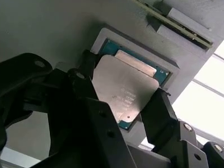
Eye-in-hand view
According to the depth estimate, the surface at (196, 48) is 4.9 inches from the camera.
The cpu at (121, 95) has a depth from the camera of 5.7 inches.
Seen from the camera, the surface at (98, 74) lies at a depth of 5.4 inches.
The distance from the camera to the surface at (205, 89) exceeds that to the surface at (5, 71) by 3.2 inches.
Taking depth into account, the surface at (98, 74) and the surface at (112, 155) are 3.0 inches apart.
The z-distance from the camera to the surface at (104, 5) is 5.4 inches.
